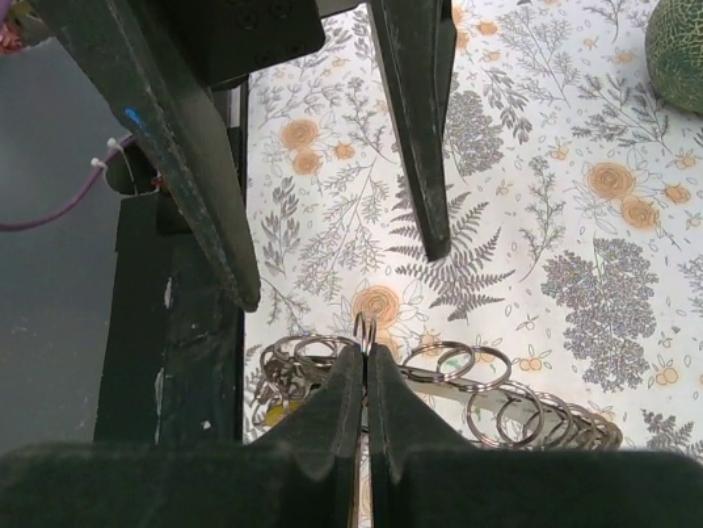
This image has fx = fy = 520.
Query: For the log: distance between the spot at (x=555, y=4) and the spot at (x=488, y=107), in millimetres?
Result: About 168 millimetres, straight-line.
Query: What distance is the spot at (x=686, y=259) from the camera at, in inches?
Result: About 15.8 inches from the camera.
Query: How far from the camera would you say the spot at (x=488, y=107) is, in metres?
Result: It's roughly 0.516 metres from the lens.
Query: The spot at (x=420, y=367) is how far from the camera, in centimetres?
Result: It's about 39.7 centimetres away.
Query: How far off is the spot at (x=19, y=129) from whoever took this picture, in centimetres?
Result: Depth: 62.4 centimetres.
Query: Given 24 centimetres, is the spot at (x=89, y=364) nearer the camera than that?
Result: no
